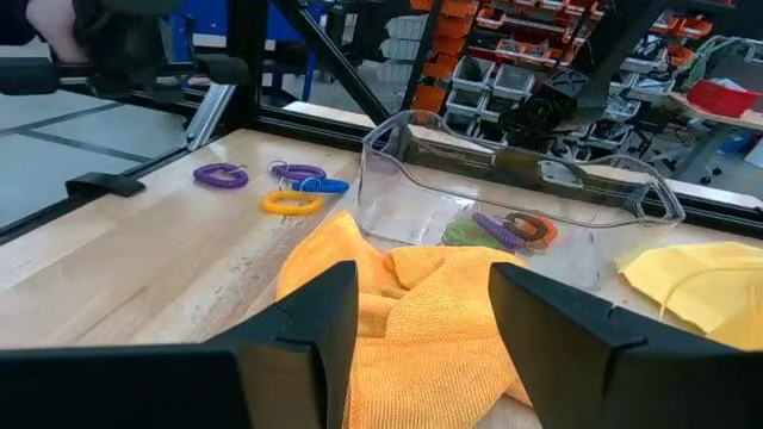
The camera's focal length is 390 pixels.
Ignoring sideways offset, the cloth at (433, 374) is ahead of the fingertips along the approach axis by 0.092m.
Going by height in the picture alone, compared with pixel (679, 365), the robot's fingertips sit higher.
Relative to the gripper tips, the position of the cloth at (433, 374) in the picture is lower.
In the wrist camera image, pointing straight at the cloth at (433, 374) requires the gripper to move down.
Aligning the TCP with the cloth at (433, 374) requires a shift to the right.
